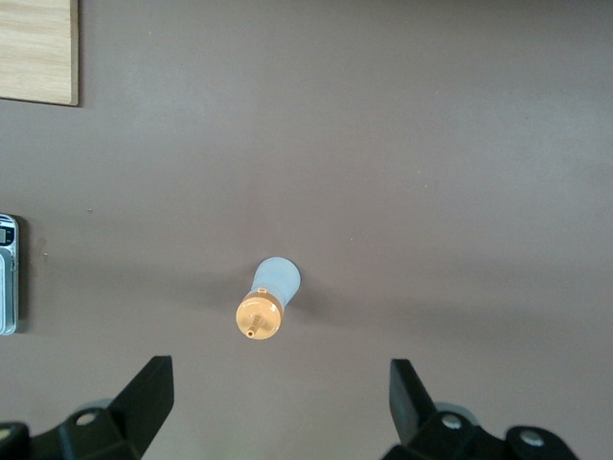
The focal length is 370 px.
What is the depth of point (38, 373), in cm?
64.4
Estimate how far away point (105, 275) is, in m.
0.603
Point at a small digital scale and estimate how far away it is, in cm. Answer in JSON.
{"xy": [10, 229], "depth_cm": 57.7}
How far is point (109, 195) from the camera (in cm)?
57.8
